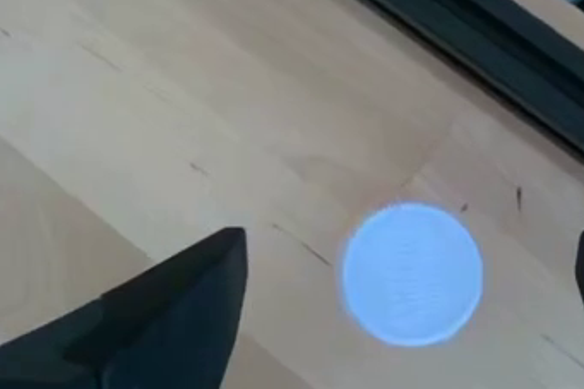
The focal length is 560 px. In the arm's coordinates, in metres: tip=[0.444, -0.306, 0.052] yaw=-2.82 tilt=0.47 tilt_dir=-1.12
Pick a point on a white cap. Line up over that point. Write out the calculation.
White cap: pixel (410, 266)
Going straight down, the gripper lands at: (416, 251)
Gap right in the image ≈ -0.002 m
Gap up in the image ≈ -0.002 m
Image right, in the arm's axes = (cos(yaw), sin(yaw)) = (cos(-2.82), sin(-2.82)) = (-0.949, -0.316)
Image up, in the arm's axes = (-sin(yaw), cos(yaw)) = (0.316, -0.949)
Move = gap right × image right + gap up × image up = -0.002 × (-0.949, -0.316) + (-0.002) × (0.316, -0.949) = (0.001, 0.003) m
Goal = tip + move = (0.444, -0.306) + (0.001, 0.003) = (0.445, -0.303) m
Length of the move = √(0.001² + 0.003²) = 0.003 m
Lined up before moving (within 0.02 m)? 0.003 < 0.02, so yes
